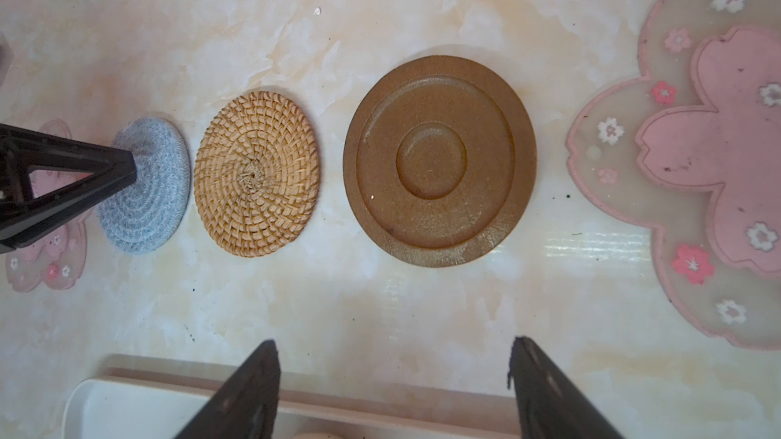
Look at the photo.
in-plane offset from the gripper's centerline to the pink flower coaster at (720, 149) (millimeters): 146 right, then 29 up
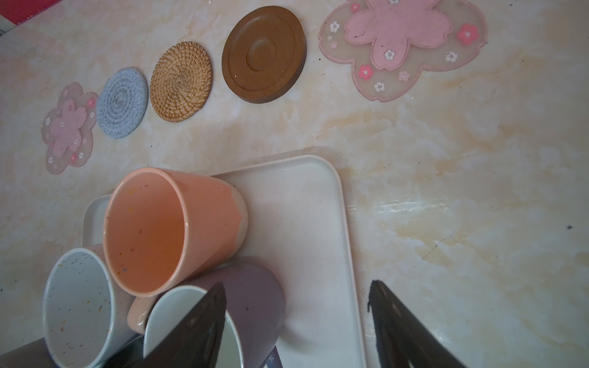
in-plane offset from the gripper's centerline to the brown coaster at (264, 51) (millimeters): 38 left, then 105 up
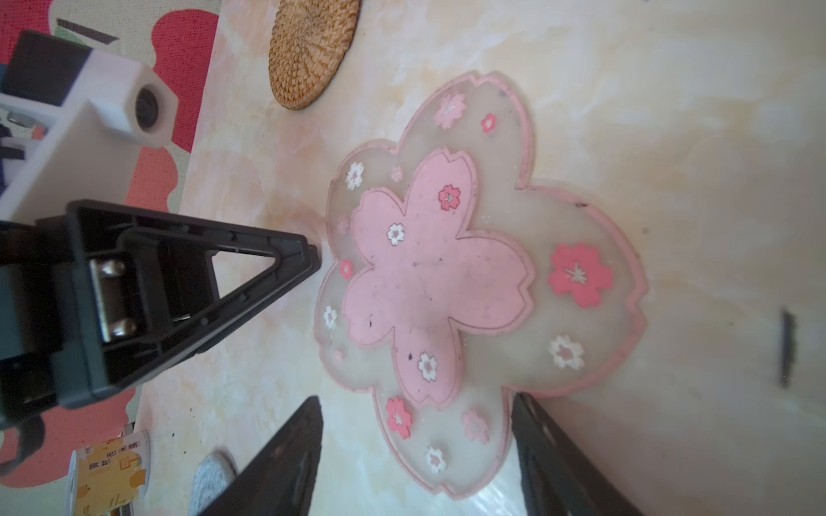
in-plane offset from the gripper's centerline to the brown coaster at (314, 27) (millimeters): 72 left, then 129 up
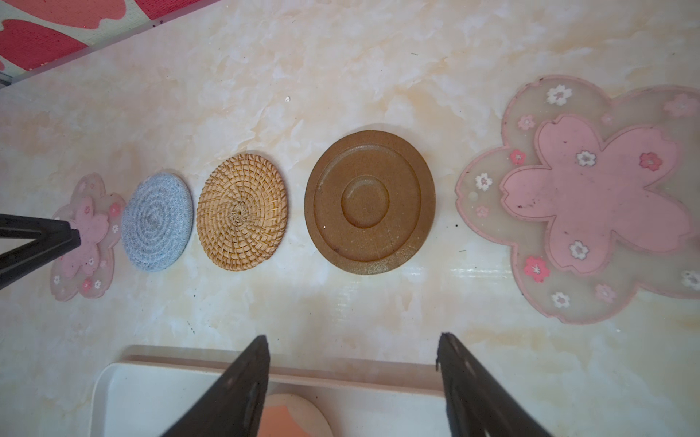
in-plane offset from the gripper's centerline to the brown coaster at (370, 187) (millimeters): 15 right, then 16 up
